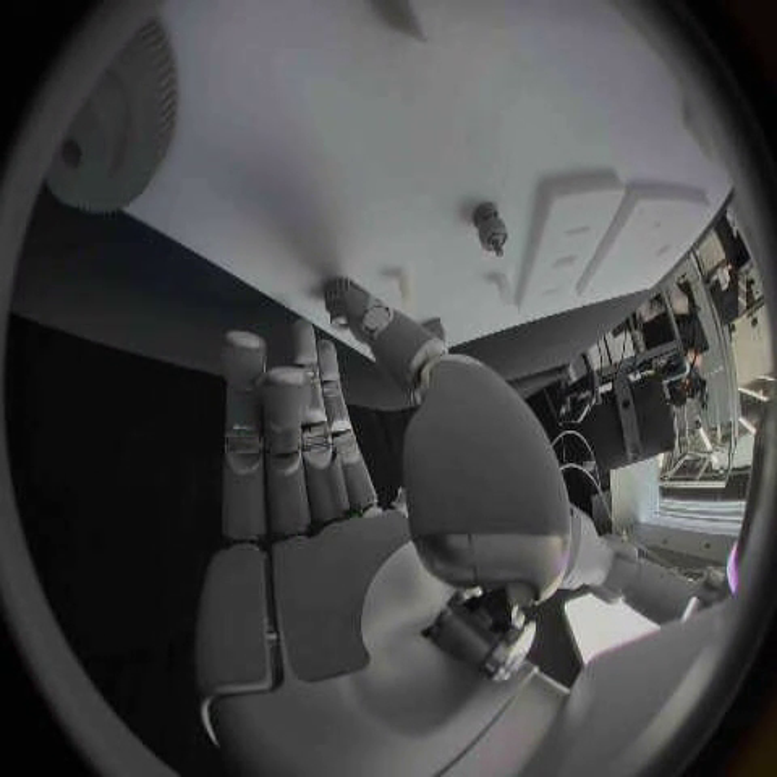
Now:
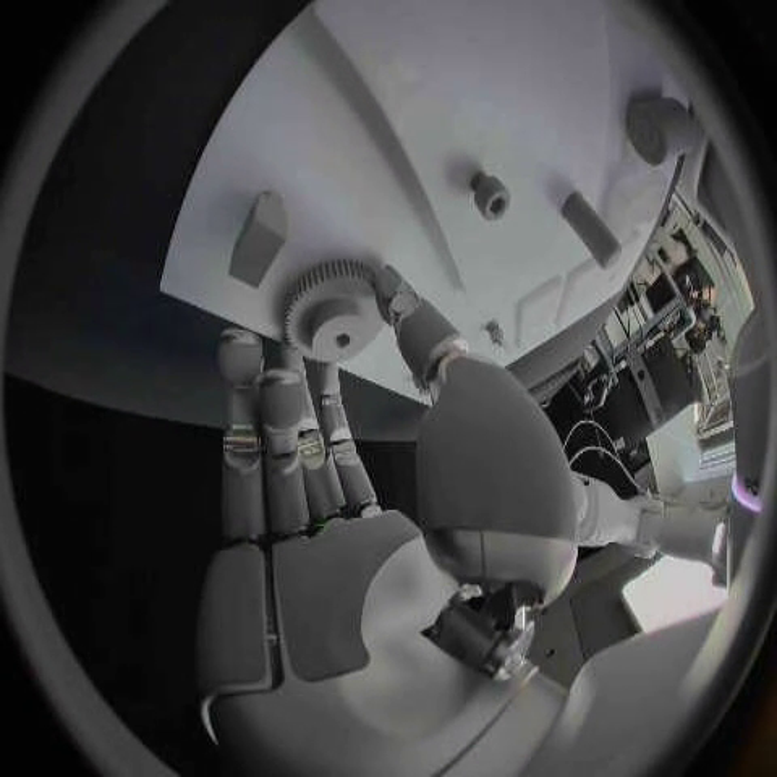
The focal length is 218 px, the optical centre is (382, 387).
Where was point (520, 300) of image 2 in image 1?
[546, 180]
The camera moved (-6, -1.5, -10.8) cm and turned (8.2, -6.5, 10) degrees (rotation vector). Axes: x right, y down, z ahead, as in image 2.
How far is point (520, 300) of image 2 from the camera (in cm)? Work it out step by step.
Same point in image 1: (546, 180)
Lens distortion: too large to triangulate
Estimated depth ≈ 17.8 cm
